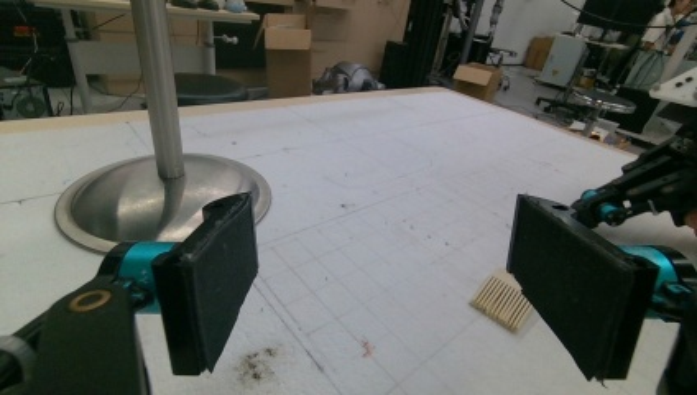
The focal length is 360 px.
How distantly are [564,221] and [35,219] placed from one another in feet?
0.994

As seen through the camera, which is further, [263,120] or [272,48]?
[272,48]

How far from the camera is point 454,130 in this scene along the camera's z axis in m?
0.525

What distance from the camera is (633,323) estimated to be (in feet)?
0.211

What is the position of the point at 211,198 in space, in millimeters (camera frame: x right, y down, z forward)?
(-104, 1, 271)

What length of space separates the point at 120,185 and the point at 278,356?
18.3 centimetres

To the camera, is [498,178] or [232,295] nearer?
[232,295]

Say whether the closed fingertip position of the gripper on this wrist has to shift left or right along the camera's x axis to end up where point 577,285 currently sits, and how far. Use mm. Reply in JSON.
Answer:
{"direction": "right", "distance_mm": 38}

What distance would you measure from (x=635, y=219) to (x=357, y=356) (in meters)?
0.345

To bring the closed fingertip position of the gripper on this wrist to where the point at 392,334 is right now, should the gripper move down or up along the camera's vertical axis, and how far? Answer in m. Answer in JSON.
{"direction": "down", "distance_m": 0.069}

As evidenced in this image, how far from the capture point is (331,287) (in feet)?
0.728

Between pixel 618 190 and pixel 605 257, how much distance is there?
321 mm

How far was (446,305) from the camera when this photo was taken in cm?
22.2

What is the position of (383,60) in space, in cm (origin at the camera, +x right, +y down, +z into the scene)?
(31.9, -124.7, 323.6)

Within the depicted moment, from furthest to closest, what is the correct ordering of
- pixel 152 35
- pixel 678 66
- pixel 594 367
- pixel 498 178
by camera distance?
pixel 678 66 → pixel 498 178 → pixel 152 35 → pixel 594 367

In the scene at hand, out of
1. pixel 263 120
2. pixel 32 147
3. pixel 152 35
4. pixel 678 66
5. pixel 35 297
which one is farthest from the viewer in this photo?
pixel 678 66

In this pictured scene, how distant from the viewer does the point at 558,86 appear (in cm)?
394.2

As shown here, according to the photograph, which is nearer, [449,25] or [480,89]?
[480,89]

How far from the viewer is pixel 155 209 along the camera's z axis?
0.249 meters

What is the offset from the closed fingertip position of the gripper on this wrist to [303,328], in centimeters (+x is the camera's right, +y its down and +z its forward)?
(-3.4, 6.3, 7.9)

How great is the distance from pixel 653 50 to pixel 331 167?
387.8 centimetres

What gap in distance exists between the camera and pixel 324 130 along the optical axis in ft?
1.478

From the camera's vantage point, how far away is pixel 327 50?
9.564 feet

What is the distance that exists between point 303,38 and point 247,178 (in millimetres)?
2051

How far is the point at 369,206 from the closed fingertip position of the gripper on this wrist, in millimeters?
196

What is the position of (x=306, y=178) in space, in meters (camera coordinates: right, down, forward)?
(-0.040, -0.018, 0.338)

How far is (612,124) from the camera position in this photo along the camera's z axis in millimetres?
2588
